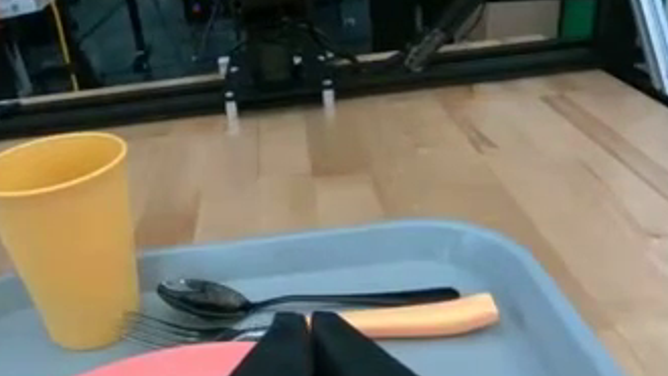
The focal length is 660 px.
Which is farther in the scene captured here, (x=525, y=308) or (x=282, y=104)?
(x=282, y=104)

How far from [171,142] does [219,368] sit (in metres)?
0.398

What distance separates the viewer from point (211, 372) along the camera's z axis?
0.318 metres

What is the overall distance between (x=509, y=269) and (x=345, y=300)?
9.8 centimetres

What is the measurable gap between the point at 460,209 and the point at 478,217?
0.054 feet

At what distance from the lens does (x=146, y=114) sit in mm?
740

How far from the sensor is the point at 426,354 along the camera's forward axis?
34.8cm

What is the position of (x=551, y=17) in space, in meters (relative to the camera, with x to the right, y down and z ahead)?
(0.334, -0.266, 1.094)

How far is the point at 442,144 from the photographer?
0.610 meters

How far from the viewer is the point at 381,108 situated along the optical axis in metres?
0.713

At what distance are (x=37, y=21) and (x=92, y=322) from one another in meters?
2.346

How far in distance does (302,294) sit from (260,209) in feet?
0.428

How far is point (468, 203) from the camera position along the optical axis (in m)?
0.502

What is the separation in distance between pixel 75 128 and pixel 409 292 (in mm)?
511

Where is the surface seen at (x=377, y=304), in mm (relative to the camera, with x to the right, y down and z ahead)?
(24, 68, 386)

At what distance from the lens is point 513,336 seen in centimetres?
35.9

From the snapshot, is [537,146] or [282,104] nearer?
[537,146]

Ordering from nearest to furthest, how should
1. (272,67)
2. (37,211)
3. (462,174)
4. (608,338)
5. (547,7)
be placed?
(37,211), (608,338), (462,174), (272,67), (547,7)

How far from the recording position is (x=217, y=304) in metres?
0.374

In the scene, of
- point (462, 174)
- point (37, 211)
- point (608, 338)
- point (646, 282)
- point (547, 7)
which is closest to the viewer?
point (37, 211)

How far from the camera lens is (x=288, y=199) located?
52.6 cm

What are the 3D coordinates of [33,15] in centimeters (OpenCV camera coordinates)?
(-109.3, -63.2, 229.4)
